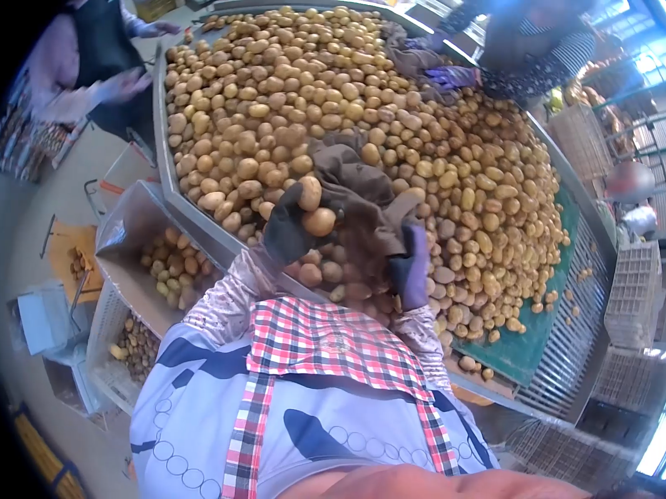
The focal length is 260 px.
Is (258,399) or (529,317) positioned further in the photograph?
(529,317)

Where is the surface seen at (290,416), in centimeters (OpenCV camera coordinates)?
(-4.0, 13.9, 18.0)

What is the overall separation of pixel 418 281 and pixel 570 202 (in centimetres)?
95.2

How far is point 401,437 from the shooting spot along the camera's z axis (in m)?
0.18

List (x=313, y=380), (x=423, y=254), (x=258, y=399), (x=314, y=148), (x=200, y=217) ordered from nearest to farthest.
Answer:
(x=258, y=399), (x=313, y=380), (x=423, y=254), (x=200, y=217), (x=314, y=148)

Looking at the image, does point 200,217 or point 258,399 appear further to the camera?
point 200,217

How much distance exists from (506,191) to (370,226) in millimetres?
340

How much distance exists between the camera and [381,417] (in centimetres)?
20.1

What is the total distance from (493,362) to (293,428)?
0.73 m

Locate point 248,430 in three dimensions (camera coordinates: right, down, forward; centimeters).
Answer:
(-7.0, 13.7, 15.3)

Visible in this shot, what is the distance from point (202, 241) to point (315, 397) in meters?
0.52

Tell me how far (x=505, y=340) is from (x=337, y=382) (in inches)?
28.07

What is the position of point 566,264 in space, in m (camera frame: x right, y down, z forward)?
(0.946, 0.058, 0.720)

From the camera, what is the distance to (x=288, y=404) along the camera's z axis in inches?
7.45

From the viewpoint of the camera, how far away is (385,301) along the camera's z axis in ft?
1.82

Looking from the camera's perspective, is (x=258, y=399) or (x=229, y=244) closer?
(x=258, y=399)

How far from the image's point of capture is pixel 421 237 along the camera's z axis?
1.345ft

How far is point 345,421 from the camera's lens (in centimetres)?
18.8

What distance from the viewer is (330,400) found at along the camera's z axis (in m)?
0.21

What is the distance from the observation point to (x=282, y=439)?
15.6 centimetres

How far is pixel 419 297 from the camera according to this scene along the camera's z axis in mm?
413

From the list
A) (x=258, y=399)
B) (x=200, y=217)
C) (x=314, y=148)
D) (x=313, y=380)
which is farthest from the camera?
(x=314, y=148)

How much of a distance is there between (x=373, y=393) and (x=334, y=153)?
456 millimetres
